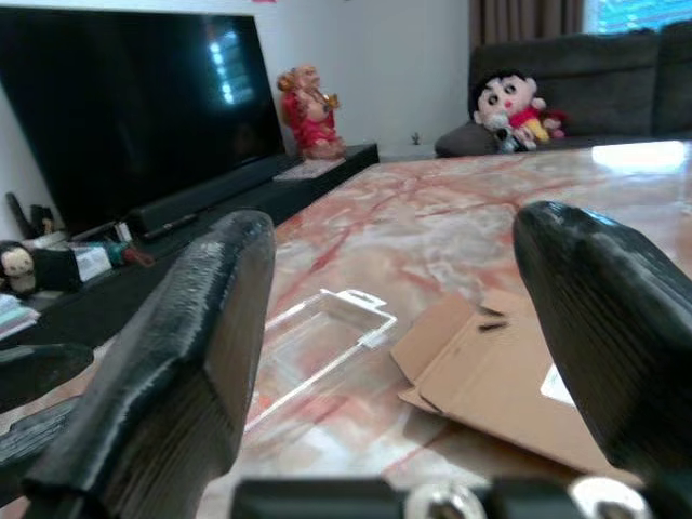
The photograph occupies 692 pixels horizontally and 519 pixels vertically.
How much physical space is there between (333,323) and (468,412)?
0.561 ft

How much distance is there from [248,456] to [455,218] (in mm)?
416

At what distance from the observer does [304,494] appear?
49mm

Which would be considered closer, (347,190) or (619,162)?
(619,162)

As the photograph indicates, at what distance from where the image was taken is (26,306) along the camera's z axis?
3.302 ft

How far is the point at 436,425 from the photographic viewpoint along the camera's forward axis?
10.76 inches

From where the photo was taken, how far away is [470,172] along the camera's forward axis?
0.798m

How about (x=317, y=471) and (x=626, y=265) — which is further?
(x=317, y=471)

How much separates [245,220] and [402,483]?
0.210 m

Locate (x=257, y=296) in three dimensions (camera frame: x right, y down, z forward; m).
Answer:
(-0.016, 0.008, 0.083)

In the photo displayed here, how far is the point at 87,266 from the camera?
107.6 centimetres

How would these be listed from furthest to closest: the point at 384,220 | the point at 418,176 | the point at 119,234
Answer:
the point at 119,234 > the point at 418,176 > the point at 384,220

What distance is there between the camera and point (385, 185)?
2.682 ft

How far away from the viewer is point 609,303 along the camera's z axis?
0.065 meters

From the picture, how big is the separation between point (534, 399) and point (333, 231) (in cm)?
41.5

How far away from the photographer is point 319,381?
1.067 feet

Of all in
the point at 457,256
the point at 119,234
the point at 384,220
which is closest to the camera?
the point at 457,256

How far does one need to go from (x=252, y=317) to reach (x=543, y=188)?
0.655 m

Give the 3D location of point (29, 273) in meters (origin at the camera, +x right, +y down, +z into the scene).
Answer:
(-0.833, 0.055, 1.170)

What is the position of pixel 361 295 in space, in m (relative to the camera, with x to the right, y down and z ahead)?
(0.017, 0.041, 0.414)

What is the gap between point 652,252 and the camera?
0.220ft

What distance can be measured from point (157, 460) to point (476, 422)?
22.1 cm
